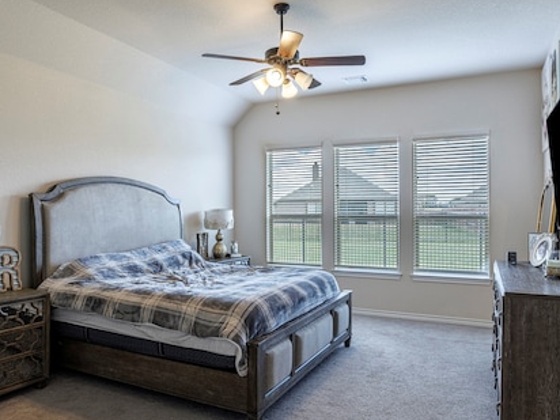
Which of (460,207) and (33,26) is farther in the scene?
(460,207)

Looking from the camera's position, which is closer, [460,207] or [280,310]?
[280,310]

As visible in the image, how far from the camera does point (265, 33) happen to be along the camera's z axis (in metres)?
3.82

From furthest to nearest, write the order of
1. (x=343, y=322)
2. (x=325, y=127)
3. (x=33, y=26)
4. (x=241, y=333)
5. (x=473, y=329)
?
(x=325, y=127), (x=473, y=329), (x=343, y=322), (x=33, y=26), (x=241, y=333)

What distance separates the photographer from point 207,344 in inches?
109

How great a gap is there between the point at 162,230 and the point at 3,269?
74.1 inches

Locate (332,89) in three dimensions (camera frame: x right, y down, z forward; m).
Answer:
(0.63, -1.49, 5.65)

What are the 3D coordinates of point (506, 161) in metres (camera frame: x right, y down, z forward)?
(2.44, -0.53, 5.10)

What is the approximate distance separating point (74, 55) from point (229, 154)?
2.84 m

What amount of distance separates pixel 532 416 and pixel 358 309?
350cm

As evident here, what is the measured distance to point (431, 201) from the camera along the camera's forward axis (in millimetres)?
5496

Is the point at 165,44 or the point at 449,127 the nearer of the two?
the point at 165,44

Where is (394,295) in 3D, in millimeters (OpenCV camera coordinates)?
(1374, 1036, 5549)

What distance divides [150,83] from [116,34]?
3.00 feet

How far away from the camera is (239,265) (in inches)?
208

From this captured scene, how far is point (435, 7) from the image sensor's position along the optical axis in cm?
347

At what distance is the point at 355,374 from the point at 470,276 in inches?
92.3

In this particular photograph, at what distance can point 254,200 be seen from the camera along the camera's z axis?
6435 mm

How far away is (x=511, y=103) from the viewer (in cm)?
508

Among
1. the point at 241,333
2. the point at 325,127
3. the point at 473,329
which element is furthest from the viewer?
the point at 325,127

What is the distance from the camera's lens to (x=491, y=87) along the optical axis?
5.15 m

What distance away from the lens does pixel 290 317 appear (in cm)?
320

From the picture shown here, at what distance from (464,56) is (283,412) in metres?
3.69
